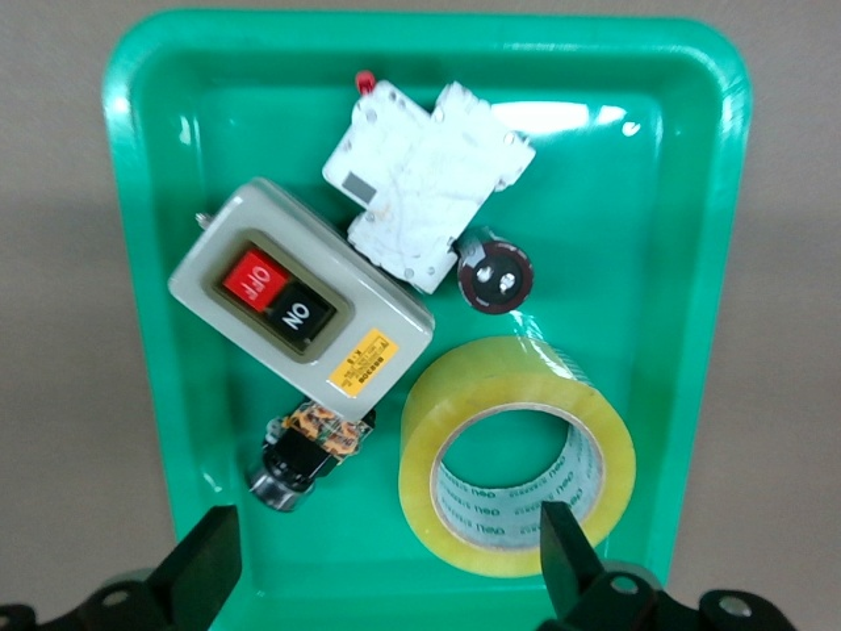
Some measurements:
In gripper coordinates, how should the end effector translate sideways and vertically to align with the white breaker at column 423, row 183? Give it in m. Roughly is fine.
It's 0.01 m right and 0.11 m up in the gripper's frame.

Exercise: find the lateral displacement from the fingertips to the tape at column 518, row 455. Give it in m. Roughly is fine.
Close to 0.06 m right.

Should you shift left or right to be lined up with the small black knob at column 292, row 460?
Left, no doubt.

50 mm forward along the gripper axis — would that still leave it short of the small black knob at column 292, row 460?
yep

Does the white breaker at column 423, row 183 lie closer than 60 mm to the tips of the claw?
nope

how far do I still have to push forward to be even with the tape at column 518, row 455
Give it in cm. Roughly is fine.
Still 12 cm.

